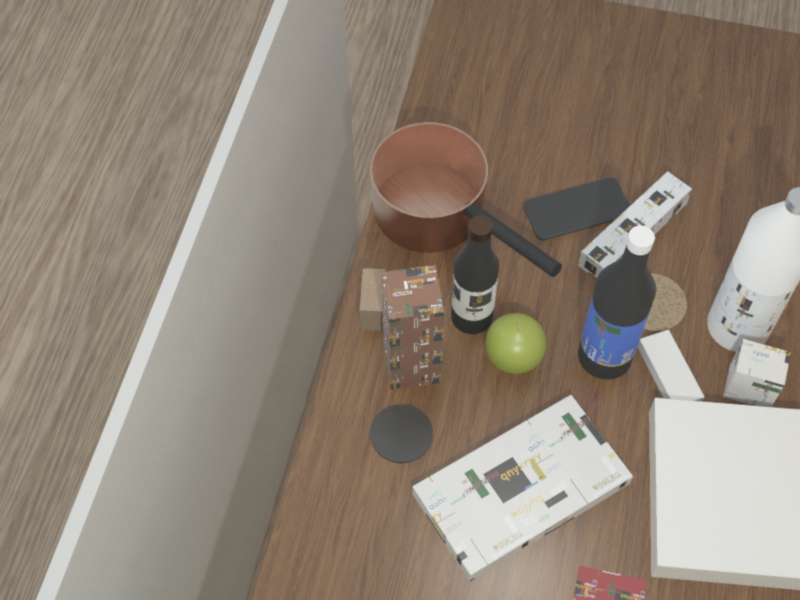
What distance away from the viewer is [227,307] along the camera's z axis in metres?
1.818

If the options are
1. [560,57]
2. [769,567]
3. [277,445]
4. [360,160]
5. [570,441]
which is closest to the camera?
[769,567]

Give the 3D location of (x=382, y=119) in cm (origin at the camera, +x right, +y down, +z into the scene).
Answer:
(-4.4, -45.0, 299.2)

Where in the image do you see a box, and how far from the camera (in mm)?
(371, 300), 1658 mm

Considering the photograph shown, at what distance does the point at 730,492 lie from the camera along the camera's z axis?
1.526m

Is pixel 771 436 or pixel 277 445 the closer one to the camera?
pixel 771 436

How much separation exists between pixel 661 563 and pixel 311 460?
47.0cm

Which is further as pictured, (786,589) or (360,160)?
(360,160)

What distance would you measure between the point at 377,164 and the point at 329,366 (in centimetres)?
31.4

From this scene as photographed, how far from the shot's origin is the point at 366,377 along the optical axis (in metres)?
1.661

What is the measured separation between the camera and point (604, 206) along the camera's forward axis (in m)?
1.795

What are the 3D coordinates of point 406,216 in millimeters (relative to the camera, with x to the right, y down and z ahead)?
(9, -118, 1691)

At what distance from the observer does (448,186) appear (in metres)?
1.820

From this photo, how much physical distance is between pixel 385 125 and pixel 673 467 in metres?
1.626

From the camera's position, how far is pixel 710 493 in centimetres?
152.5

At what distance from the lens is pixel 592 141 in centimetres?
186.8

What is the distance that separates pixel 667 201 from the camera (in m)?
1.760

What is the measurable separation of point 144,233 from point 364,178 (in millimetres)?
539
